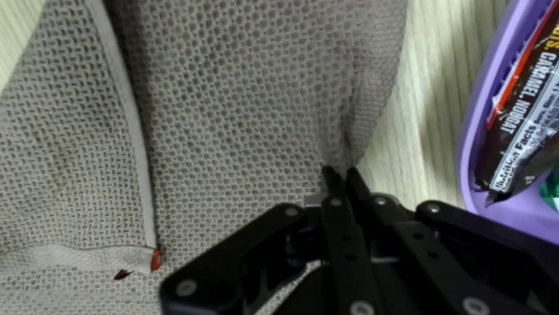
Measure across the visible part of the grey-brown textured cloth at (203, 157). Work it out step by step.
Actual size: about 19.8 cm
Edges: (8, 157), (360, 157)
Apparent size = 360 - 8 = 352 px
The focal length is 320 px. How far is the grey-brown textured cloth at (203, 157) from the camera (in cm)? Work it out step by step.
Distance from the camera = focal length * actual size / apparent size = 320 * 19.8 / 352 = 18.0 cm
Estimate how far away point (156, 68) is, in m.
0.168
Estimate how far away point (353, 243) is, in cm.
9.4
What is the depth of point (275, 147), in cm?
17.8
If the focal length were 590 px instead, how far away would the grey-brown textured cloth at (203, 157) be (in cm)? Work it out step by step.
Distance from the camera = focal length * actual size / apparent size = 590 * 19.8 / 352 = 33.2 cm
